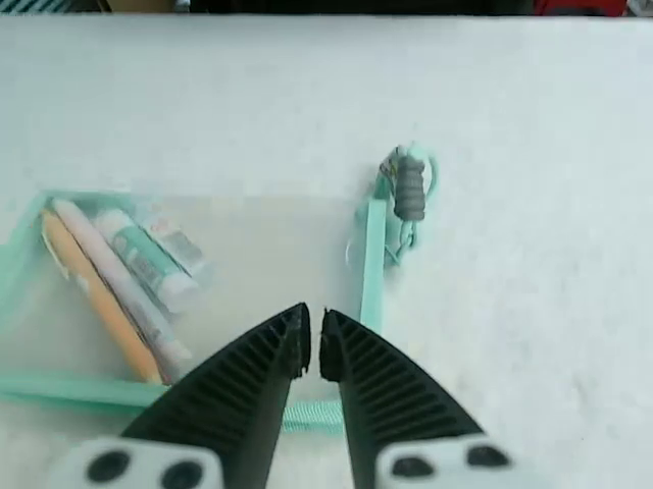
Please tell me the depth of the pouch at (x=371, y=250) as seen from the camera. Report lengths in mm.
about 257 millimeters
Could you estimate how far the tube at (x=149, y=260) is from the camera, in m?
about 0.255 meters
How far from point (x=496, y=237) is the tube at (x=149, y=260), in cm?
about 20.3 centimeters
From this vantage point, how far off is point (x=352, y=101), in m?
about 0.367 meters
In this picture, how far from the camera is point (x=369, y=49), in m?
about 0.409 meters
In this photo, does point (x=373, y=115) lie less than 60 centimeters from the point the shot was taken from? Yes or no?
yes
